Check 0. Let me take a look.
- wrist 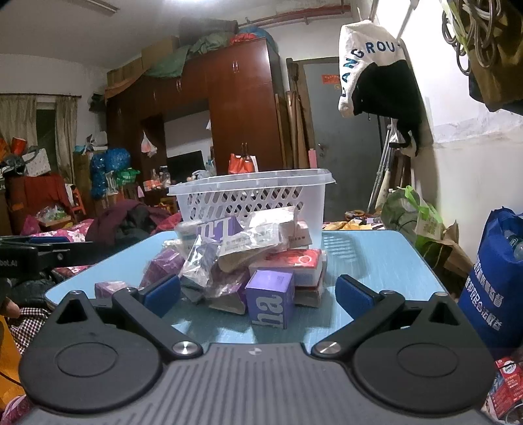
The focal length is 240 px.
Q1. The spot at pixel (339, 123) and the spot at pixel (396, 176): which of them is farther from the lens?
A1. spot at pixel (339, 123)

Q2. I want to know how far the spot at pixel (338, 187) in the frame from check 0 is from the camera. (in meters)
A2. 2.64

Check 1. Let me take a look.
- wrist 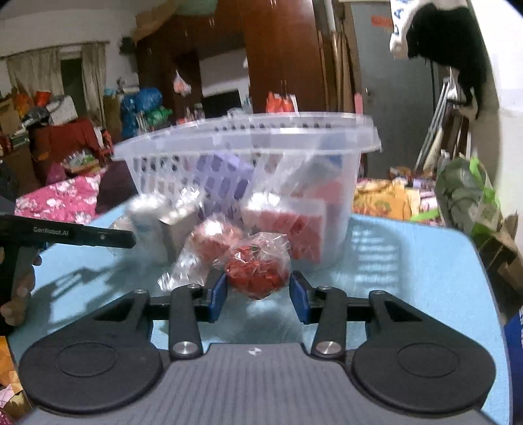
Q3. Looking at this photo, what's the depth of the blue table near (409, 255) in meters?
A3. 0.22

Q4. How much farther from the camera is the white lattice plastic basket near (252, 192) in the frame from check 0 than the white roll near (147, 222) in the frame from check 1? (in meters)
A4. 0.15

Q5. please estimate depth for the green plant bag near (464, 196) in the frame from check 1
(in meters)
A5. 0.61

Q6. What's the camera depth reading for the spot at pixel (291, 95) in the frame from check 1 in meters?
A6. 2.11

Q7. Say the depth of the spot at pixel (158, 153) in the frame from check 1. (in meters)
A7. 0.21

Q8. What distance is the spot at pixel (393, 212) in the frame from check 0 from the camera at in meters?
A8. 0.91

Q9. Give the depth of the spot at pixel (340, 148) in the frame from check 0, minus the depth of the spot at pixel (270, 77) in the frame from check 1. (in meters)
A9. 0.41

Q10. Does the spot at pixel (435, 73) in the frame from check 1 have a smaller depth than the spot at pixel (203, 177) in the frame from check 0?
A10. Yes

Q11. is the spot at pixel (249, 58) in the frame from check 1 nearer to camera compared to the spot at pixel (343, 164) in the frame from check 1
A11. No

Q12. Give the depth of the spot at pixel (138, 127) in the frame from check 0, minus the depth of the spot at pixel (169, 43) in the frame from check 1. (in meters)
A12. 0.50

